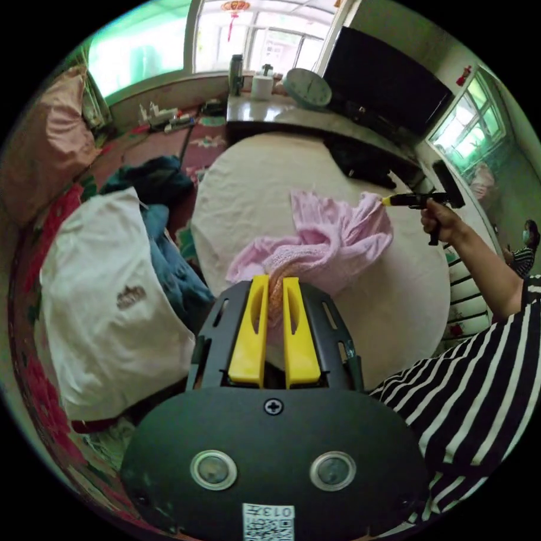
pixel (406, 251) depth estimate (m) ... 0.472
pixel (340, 177) to pixel (379, 315) straight line (m) ... 0.505
pixel (340, 177)/pixel (379, 315) closer to camera ... pixel (379, 315)
depth reading for pixel (363, 404) (m) ... 0.041
closest between pixel (370, 309) and pixel (185, 312) ... pixel (185, 312)
pixel (185, 312) ↔ pixel (406, 251) distance (m) ... 0.665
lens-to-pixel (380, 350) distance (m) ... 0.342
